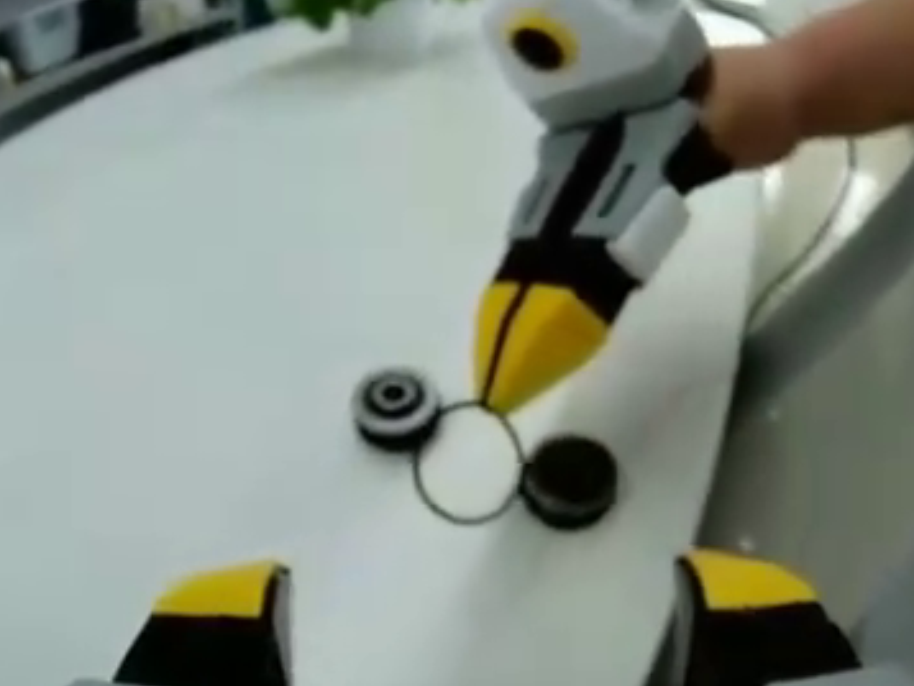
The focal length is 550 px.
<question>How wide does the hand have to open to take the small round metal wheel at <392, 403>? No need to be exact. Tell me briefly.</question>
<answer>About 0.04 m, judging by the image.</answer>
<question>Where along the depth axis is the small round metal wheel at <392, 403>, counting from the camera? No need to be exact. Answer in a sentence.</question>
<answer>That's 0.26 m.</answer>
